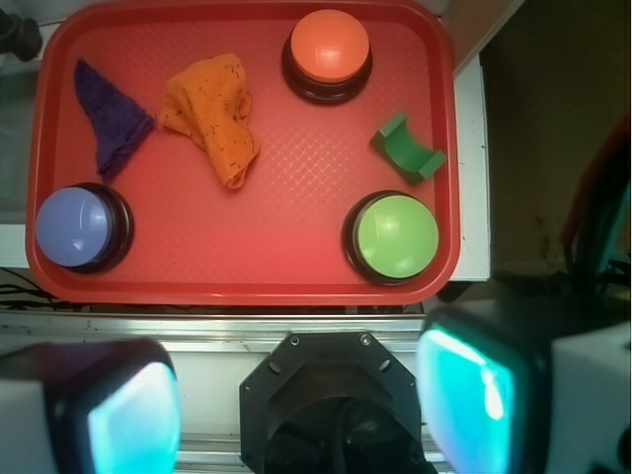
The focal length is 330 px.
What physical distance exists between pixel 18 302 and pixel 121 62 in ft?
0.900

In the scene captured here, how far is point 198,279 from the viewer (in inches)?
12.18

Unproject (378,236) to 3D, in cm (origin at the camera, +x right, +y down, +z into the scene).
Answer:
(6.6, -0.4, 27.4)

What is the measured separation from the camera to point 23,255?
31.3 centimetres

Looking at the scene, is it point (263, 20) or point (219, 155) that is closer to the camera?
point (219, 155)

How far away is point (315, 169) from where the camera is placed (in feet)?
1.036

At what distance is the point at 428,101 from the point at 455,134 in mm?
46

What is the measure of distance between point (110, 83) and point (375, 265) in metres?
0.307

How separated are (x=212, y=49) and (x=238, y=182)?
146 millimetres

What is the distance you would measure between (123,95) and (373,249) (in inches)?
10.97

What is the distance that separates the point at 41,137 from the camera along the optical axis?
0.303 meters

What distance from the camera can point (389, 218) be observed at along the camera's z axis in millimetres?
274

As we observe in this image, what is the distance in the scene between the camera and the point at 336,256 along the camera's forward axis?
1.023 feet

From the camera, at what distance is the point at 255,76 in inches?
12.54

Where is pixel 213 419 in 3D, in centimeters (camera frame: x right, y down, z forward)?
(-8.4, 17.3, 31.0)

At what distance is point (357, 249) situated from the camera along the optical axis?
0.919 feet

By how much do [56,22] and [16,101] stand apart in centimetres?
10.1

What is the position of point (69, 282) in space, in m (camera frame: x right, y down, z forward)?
(-0.222, 0.040, 0.301)

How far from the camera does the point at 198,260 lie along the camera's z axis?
0.309 meters
